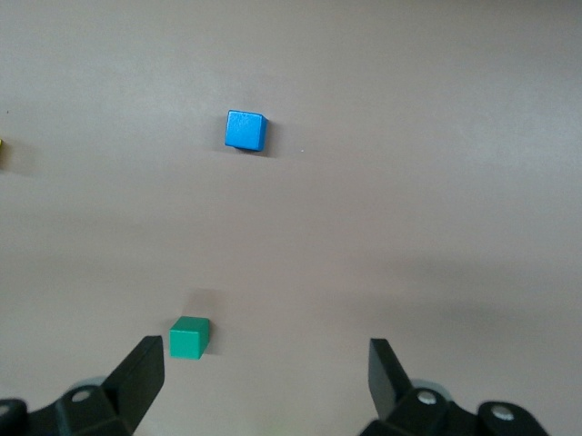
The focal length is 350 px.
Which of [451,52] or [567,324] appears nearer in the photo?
[451,52]

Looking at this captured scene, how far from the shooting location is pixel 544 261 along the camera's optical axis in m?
0.55

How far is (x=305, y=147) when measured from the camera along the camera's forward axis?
21.35 inches

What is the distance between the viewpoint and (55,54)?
0.54 metres

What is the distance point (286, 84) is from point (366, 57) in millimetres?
122

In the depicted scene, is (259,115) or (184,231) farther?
(184,231)

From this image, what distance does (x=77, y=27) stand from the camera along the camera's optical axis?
529 millimetres

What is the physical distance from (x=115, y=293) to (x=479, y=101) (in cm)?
66.1

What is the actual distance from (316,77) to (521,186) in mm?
354

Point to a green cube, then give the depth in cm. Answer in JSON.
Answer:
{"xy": [189, 338], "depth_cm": 55.4}

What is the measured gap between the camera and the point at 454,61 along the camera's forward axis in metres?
0.51

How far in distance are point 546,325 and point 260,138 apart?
0.55 meters

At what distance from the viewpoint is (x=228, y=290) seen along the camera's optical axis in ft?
1.93

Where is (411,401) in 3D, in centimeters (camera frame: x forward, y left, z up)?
(10.4, -3.5, -5.4)

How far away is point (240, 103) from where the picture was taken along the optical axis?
53.6 cm

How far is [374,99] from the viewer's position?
52.5 centimetres

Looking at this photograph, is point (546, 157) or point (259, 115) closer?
point (259, 115)

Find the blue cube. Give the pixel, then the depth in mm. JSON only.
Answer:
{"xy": [245, 131], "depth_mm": 494}

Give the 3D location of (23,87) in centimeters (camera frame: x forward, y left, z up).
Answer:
(54.8, 42.4, 20.7)
